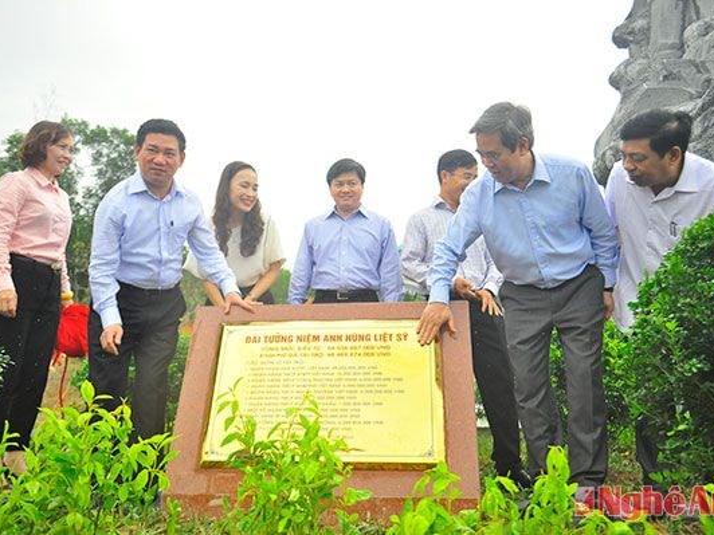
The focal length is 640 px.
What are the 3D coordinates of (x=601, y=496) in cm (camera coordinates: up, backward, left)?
(-100, -280, -106)

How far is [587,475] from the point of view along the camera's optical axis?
3.02m

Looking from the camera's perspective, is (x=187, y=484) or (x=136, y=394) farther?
(x=136, y=394)

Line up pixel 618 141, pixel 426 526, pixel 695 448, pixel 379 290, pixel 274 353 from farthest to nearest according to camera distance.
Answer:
pixel 618 141
pixel 379 290
pixel 274 353
pixel 695 448
pixel 426 526

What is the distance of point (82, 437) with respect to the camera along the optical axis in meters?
1.65

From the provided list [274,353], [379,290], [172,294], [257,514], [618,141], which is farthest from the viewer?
[618,141]

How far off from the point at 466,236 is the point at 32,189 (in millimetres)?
2658

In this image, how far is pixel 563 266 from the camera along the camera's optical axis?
3.30m

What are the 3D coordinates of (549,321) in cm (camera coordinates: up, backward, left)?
(-28, -332, -99)

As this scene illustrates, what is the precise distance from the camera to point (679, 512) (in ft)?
9.09

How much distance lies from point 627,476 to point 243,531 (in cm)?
369

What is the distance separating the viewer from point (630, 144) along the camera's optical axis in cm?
336

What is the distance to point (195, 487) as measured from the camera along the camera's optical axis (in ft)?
9.56

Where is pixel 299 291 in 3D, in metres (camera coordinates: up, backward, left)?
(-0.17, -4.56, 0.40)

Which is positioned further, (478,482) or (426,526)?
(478,482)

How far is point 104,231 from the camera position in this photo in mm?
3574

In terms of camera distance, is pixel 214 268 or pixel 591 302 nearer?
pixel 591 302

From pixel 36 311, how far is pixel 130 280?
0.75m

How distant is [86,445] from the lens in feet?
5.30

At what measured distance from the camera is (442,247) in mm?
3451

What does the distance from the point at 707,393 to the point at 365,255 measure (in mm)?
2353

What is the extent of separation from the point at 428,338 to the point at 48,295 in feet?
7.93

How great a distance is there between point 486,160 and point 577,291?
32.3 inches
